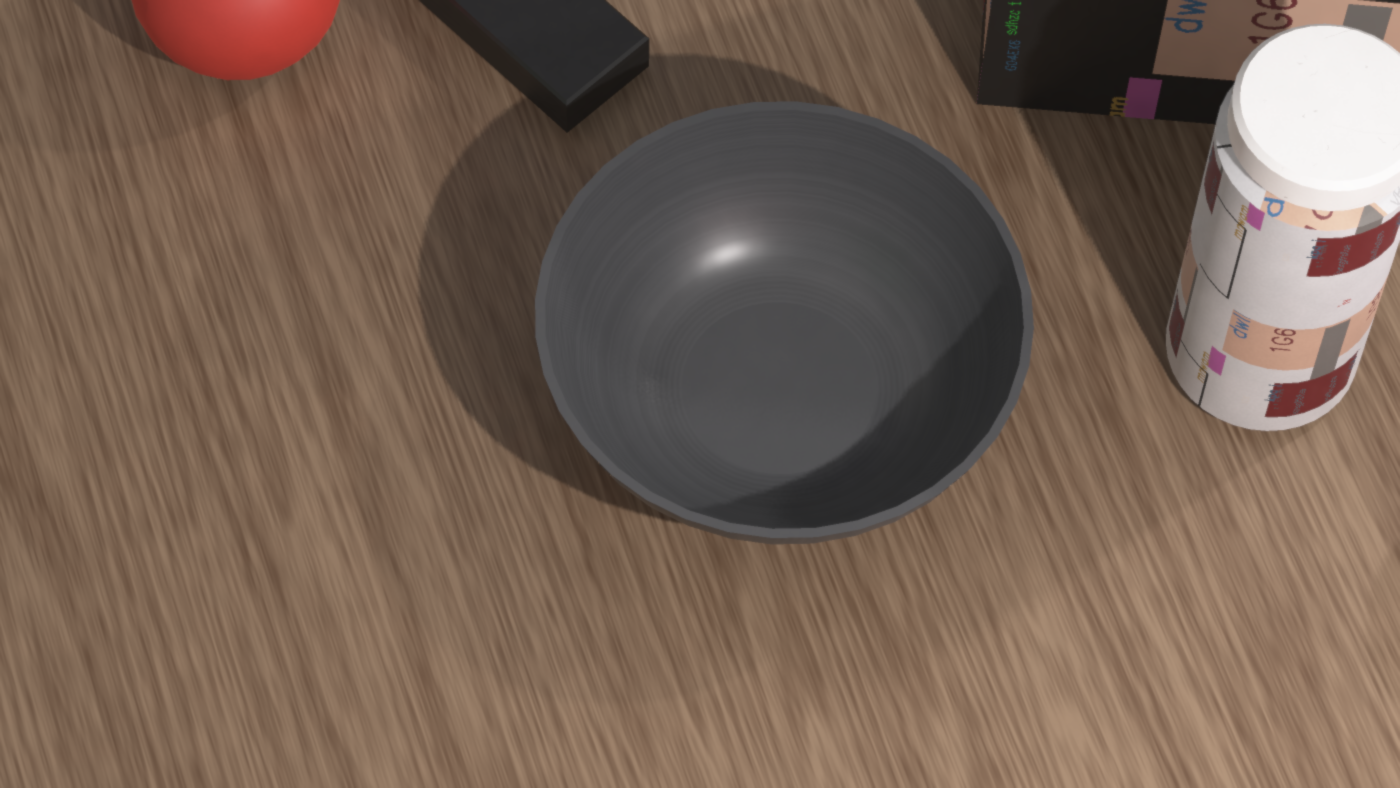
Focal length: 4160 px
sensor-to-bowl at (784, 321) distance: 1.3 m.
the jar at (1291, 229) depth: 1.2 m.
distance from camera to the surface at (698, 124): 1.3 m.
